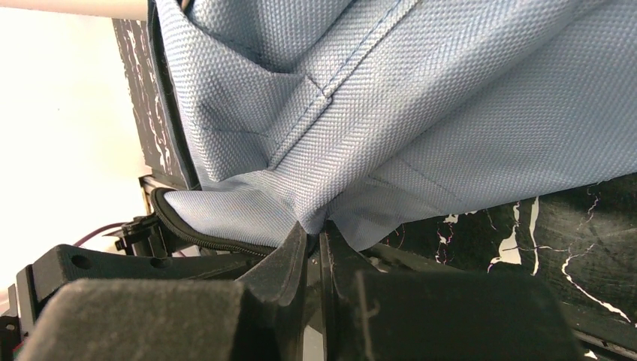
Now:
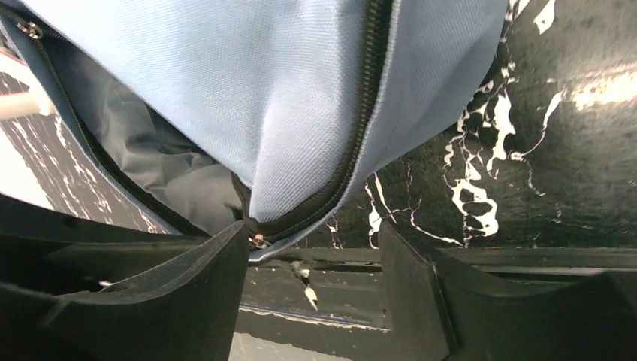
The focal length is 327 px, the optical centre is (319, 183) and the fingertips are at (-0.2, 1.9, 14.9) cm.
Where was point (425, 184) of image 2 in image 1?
[611, 233]
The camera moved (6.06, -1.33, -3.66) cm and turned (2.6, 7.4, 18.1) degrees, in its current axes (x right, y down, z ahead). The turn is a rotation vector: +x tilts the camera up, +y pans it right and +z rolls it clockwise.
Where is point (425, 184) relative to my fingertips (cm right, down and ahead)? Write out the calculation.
Match in image 1: (611, 233)
Lens distortion: small
Without the rotation = (611, 233) rotated by (-2.6, -7.4, -18.1) degrees = (546, 164)
Shift in x = 546 - 425 = 121 px
Pixels from centre = 546 - 319 = 227 px
Depth = (focal length * move right - pixels from centre * move ahead) / shift = (327 * 6.06 - 227 * (-3.66)) / 121 = (1981.62 - (-830.82)) / 121 = 2812.44 / 121 = 23.2 cm
Right of the camera = (x - centre x) * depth / focal length = (425 - 319) * 23.2 / 327 = 7.5 cm
Down from the camera = (y - centre y) * depth / focal length = (184 - 183) * 23.2 / 327 = 0.1 cm
Offset = (right, down, depth) - fingertips = (7.5, 0.1, 23.2) - (-0.2, 1.9, 14.9) = (7.7, -1.8, 8.3) cm
Between the fingers? no
